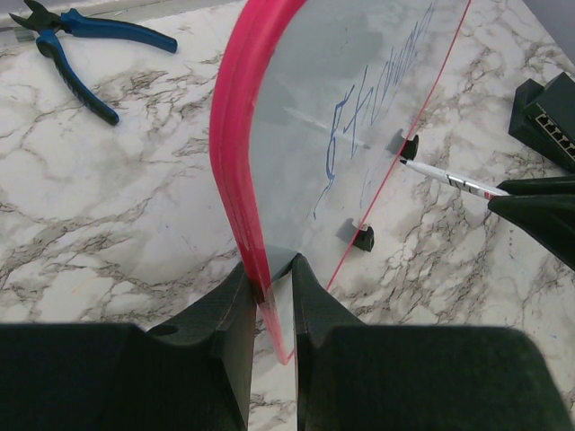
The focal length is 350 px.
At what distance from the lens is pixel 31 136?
31.9 cm

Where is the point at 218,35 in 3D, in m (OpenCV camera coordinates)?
(-0.085, -0.220, 0.416)

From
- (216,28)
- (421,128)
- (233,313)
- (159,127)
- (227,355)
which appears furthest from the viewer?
(421,128)

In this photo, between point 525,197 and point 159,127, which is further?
point 159,127

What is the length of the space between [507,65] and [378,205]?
37.7 centimetres

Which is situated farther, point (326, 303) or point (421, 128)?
point (421, 128)

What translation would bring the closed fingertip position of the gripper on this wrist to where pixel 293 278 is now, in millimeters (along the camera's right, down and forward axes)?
(8, 2, -24)

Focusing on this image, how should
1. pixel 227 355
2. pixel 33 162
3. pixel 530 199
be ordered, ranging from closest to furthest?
pixel 227 355
pixel 530 199
pixel 33 162

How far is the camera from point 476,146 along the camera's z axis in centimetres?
48.3

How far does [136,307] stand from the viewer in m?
0.299

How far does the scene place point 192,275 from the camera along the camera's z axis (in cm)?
32.1

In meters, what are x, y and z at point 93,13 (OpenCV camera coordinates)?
(-0.221, -0.231, 0.391)

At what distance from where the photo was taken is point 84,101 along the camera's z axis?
33.4 cm

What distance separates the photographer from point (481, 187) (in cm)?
26.0

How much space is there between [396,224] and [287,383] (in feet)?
0.688

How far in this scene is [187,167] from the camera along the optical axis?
352 mm

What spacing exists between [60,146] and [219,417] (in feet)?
1.119

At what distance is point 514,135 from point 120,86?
0.524m

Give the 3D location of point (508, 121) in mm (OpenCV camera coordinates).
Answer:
(324, -147, 520)

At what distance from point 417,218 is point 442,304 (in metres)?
0.101

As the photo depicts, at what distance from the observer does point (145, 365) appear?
3.5 cm

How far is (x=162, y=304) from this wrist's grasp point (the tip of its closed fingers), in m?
0.197

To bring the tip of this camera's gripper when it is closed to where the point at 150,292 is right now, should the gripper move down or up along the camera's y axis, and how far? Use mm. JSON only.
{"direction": "down", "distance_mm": 44}

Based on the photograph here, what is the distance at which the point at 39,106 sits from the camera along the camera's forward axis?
0.329 m

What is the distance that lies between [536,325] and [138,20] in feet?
1.931

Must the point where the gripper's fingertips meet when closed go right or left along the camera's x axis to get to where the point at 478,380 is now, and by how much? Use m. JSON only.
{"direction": "right", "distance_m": 0.024}

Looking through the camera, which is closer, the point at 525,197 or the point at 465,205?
the point at 525,197
